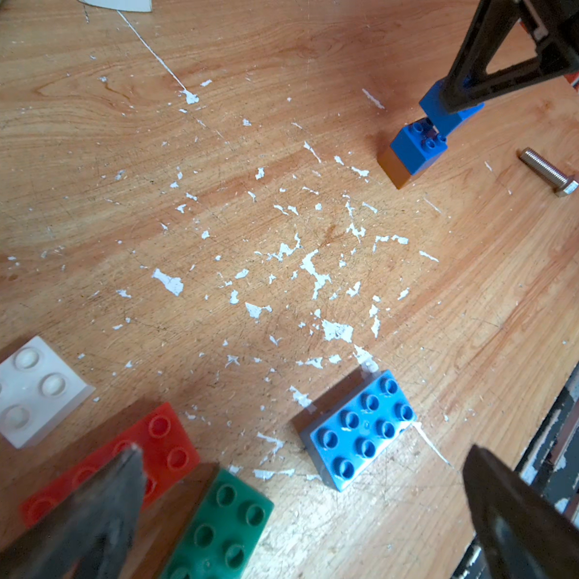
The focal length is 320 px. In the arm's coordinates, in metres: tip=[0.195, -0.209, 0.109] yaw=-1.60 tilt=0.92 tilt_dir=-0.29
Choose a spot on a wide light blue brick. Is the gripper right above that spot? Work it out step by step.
Wide light blue brick: at (350, 435)
Where the gripper would land: (243, 448)
Gap right in the image ≈ 0.057 m
Gap up in the image ≈ 0.007 m
Image right, in the arm's axes = (cos(yaw), sin(yaw)) = (cos(-1.60), sin(-1.60)) = (-0.029, -1.000)
Image up, in the arm's axes = (-sin(yaw), cos(yaw)) = (1.000, -0.029)
Move = gap right * image right + gap up * image up = 0.057 * (-0.029, -1.000) + 0.007 * (1.000, -0.029) = (0.005, -0.057) m
Goal = tip + move = (0.195, -0.209) + (0.005, -0.057) = (0.200, -0.266) m
Distance to move = sqrt(0.005^2 + (-0.057)^2) = 0.057 m
Lined up (within 0.02 m)? 0.057 >= 0.02, so no
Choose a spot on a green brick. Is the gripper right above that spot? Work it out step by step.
Green brick: at (218, 541)
Where the gripper would land: (243, 448)
Gap right in the image ≈ -0.011 m
Gap up in the image ≈ -0.034 m
Image right, in the arm's axes = (cos(yaw), sin(yaw)) = (cos(-1.60), sin(-1.60)) = (-0.029, -1.000)
Image up, in the arm's axes = (-sin(yaw), cos(yaw)) = (1.000, -0.029)
Move = gap right * image right + gap up * image up = -0.011 * (-0.029, -1.000) + (-0.034) * (1.000, -0.029) = (-0.034, 0.012) m
Goal = tip + move = (0.195, -0.209) + (-0.034, 0.012) = (0.161, -0.197) m
Distance to move = sqrt((-0.034)^2 + 0.012^2) = 0.036 m
Lined up (within 0.02 m)? 0.036 >= 0.02, so no
